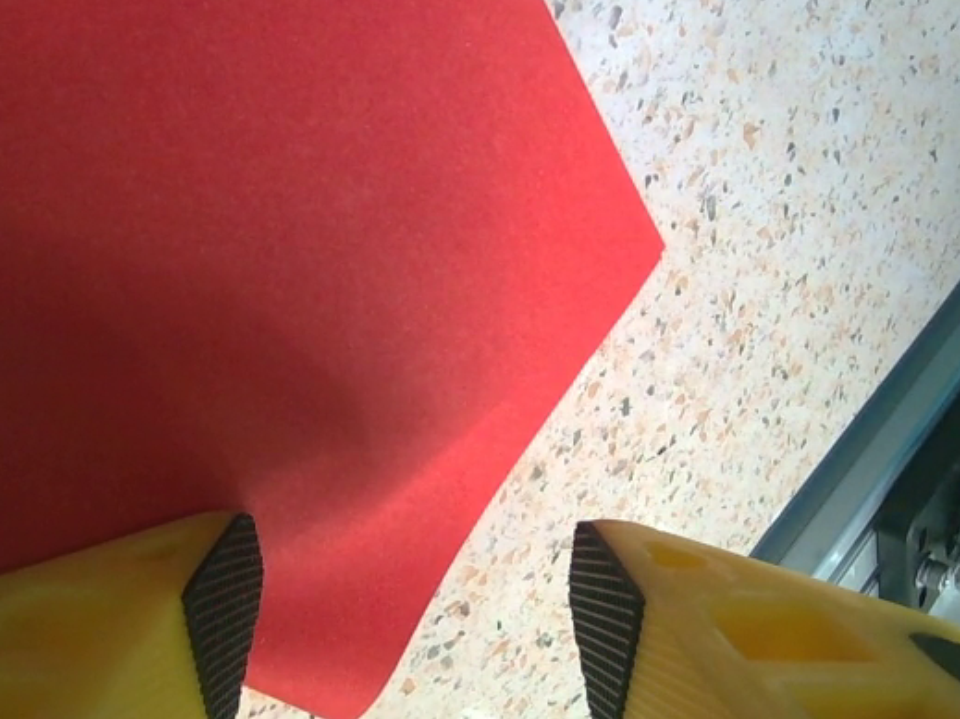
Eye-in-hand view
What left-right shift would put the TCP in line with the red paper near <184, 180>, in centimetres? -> 2.5 cm to the left
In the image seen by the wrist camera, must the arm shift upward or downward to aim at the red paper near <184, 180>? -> Up
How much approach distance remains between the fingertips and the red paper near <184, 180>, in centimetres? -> Approximately 0.7 cm
